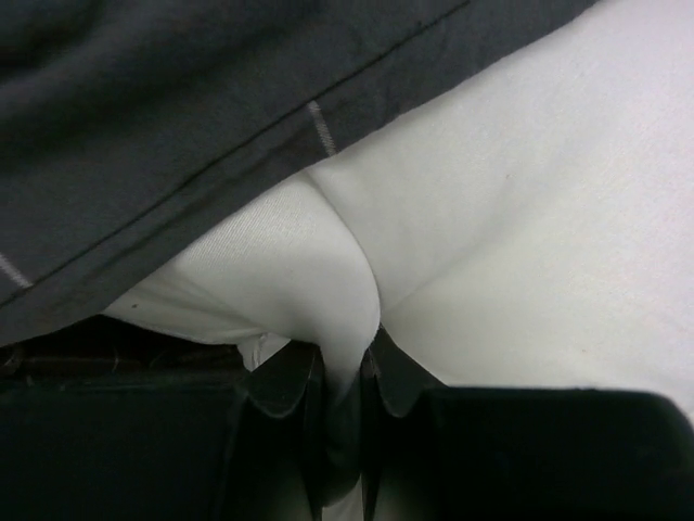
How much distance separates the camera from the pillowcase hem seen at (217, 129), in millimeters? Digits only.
109

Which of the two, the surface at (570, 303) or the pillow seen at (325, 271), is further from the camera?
surface at (570, 303)

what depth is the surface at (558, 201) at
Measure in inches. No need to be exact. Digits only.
6

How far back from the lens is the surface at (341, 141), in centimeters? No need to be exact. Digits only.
12

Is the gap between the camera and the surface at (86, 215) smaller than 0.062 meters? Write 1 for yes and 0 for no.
0

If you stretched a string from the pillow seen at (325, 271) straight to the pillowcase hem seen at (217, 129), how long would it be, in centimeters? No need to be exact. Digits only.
5

